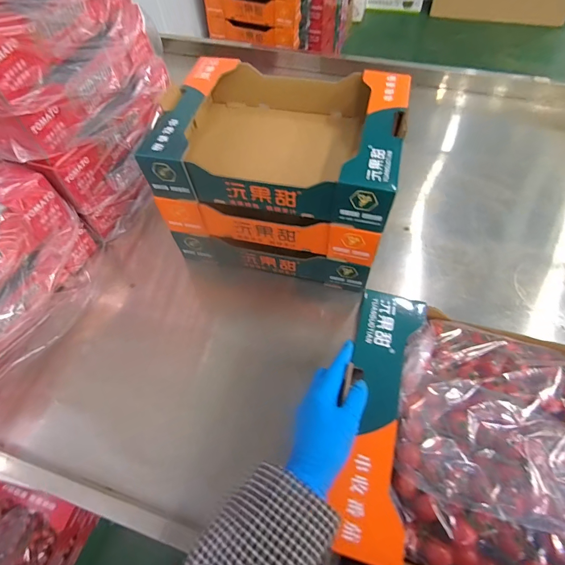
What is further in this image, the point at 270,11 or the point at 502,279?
the point at 270,11

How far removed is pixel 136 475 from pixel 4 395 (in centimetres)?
33.5

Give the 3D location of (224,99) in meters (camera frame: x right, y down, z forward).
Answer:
(-0.122, -0.388, 0.756)

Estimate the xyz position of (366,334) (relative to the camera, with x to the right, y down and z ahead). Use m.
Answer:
(0.104, 0.064, 0.441)

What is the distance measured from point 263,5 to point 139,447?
71.55 inches

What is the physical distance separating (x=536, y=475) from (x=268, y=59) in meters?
1.712

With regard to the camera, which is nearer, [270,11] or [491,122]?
[491,122]

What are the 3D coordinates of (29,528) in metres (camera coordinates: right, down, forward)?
(-0.779, 0.758, 1.100)

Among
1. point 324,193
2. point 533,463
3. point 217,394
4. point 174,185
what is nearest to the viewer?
point 533,463

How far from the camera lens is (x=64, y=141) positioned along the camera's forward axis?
2.144ft

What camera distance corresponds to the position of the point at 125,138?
0.792 meters

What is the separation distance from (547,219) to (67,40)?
3.902 ft

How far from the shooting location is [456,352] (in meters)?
0.437

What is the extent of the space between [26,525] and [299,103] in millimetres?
1437

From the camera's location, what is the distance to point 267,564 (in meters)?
0.283

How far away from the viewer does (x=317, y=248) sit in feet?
2.065

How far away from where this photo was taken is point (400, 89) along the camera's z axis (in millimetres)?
605

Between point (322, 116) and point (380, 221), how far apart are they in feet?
1.031

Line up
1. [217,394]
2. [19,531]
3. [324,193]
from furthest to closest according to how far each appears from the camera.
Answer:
[19,531], [217,394], [324,193]

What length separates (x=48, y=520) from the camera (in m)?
1.103

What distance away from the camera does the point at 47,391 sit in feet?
2.383

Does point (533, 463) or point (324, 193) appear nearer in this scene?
point (533, 463)

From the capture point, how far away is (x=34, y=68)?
0.584m
